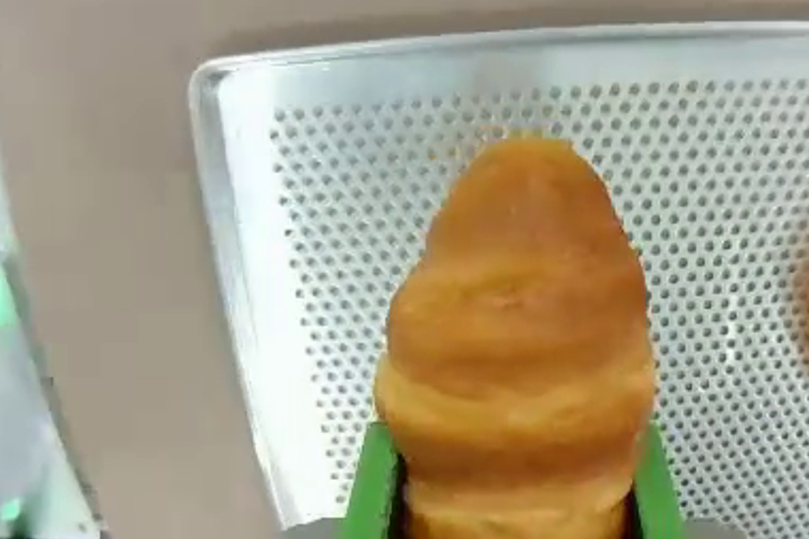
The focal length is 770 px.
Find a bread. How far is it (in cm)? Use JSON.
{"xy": [516, 373], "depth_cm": 11.3}
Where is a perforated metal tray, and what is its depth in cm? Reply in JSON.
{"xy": [733, 139], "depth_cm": 31.7}
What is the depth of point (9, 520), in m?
0.505
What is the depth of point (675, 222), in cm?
32.9
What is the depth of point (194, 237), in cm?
32.2
